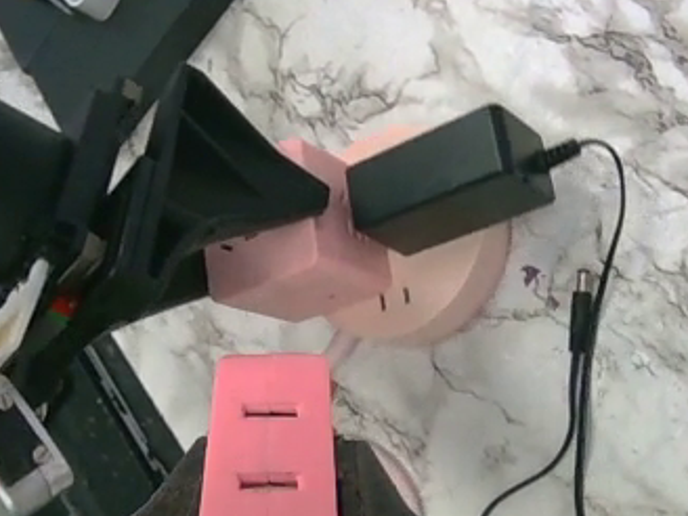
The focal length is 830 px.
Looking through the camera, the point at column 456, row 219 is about 0.342 metres away.
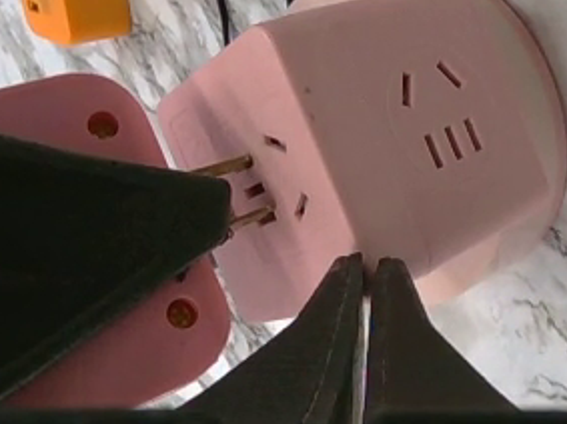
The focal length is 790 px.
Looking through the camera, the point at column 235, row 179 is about 0.175 metres away.
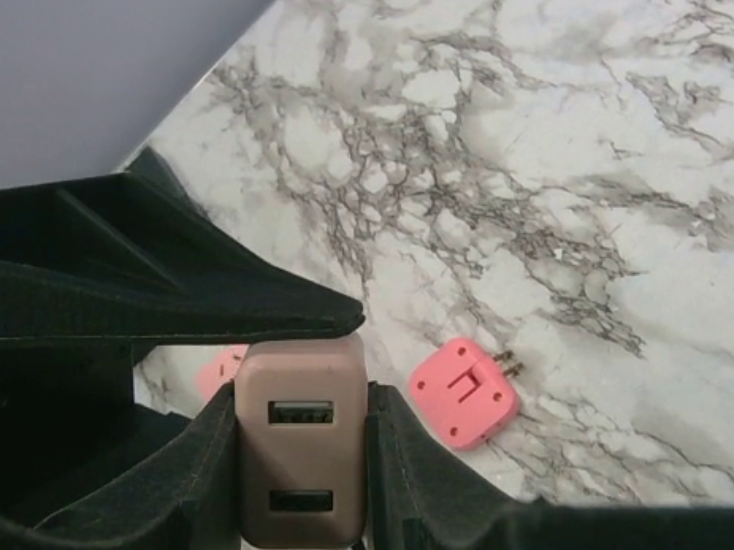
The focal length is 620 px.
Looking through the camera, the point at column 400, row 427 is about 0.110 metres away.
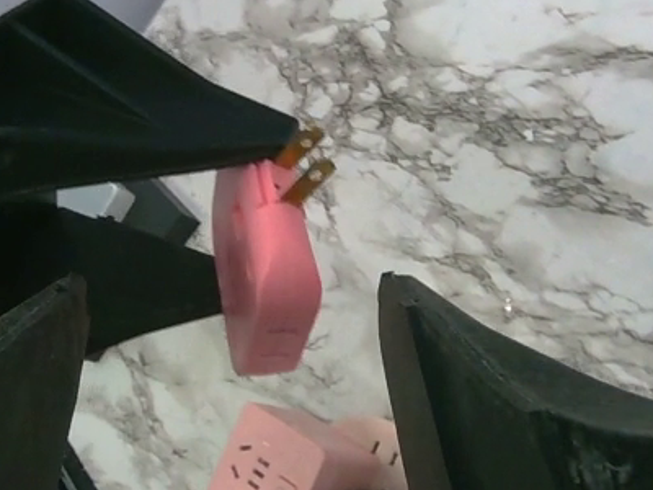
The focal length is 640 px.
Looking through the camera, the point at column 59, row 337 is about 0.124 metres away.
